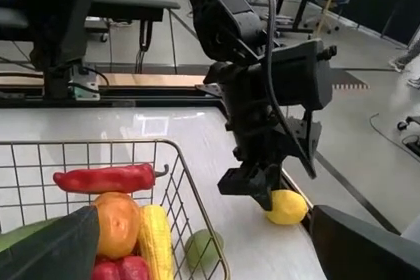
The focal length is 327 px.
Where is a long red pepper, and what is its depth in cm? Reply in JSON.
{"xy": [103, 177], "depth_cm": 38.4}
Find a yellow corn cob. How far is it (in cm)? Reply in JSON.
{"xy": [156, 248], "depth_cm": 37.2}
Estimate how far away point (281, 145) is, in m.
0.42
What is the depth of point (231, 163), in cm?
61.2
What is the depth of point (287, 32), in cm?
451.4
